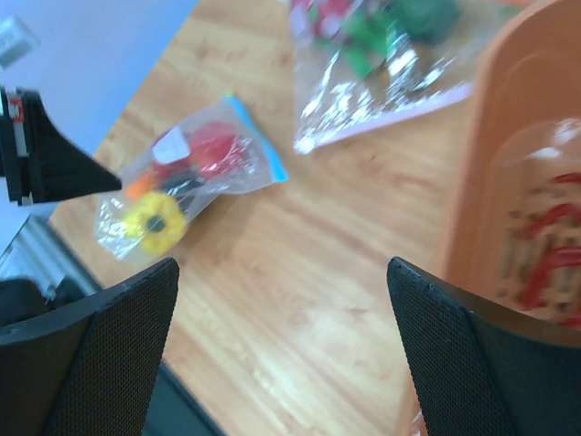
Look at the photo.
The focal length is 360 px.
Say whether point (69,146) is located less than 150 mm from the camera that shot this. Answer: nope
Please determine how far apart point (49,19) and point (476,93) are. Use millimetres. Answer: around 676 mm
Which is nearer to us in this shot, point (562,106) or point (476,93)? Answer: point (476,93)
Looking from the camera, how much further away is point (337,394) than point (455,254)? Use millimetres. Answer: around 144 mm
